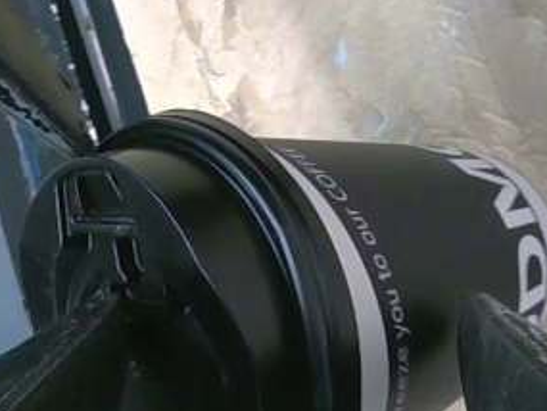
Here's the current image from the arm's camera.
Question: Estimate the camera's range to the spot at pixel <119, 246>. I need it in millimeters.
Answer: ~145 mm

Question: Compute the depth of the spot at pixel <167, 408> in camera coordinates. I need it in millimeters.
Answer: ~135 mm

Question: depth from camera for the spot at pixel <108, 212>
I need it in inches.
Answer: ~6 in

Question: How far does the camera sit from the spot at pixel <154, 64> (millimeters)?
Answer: ~328 mm

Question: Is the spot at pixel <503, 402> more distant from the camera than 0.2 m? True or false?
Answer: False

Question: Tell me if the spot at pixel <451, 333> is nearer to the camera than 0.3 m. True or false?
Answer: True

